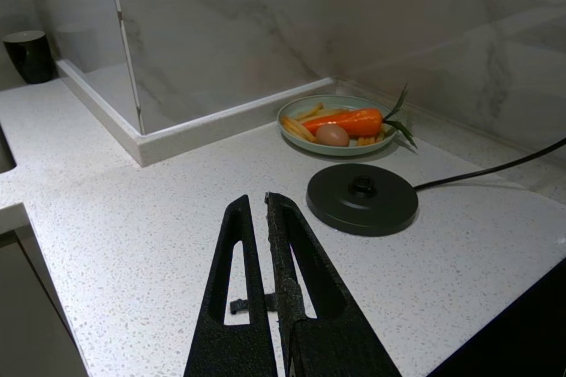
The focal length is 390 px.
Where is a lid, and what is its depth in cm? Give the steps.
Location: (361, 196)
Edges: (307, 193), (417, 206)
Size in pixels = sqrt((417 - 307)^2 + (206 - 193)^2) = 111 px
Real size ≈ 13.7 cm
Depth = focal length * real size / size in pixels = 390 * 13.7 / 111 = 48.1 cm
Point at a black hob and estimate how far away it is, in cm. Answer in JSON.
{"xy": [535, 363], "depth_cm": 32.5}
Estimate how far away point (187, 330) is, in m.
0.37
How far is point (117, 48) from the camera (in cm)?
53.1
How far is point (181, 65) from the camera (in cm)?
56.8
